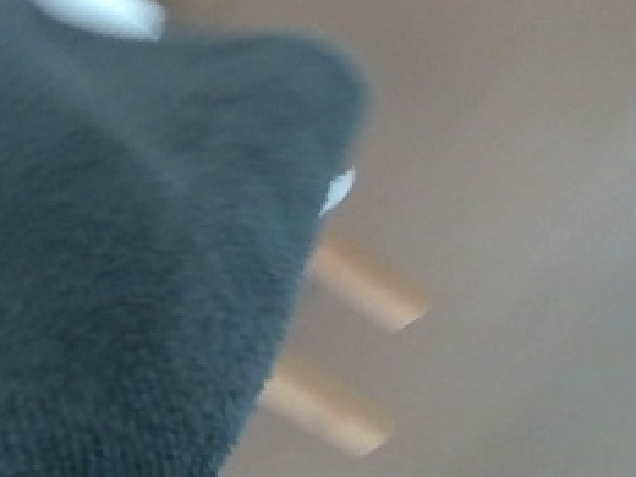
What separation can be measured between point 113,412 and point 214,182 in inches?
1.94

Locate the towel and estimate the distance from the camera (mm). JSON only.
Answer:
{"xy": [67, 270], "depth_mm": 140}

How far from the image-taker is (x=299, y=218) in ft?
0.539

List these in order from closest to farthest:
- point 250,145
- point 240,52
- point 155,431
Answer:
1. point 155,431
2. point 250,145
3. point 240,52

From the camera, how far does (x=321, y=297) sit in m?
0.468

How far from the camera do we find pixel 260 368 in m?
0.144

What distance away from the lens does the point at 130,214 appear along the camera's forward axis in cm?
15.0

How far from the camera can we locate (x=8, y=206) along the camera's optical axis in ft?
0.483

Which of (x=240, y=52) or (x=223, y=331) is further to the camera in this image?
(x=240, y=52)

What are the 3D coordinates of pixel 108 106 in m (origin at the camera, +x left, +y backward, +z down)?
(0.039, -0.173, -0.025)

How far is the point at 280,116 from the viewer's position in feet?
0.602

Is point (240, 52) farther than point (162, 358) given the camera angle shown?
Yes

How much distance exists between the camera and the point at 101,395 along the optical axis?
127 mm

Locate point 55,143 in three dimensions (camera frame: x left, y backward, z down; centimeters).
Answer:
(4.5, -15.9, -1.6)

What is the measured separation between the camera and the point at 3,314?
0.133 metres

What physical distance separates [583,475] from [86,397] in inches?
20.31

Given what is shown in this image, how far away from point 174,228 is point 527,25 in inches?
13.45

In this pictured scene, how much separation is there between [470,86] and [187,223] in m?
0.324
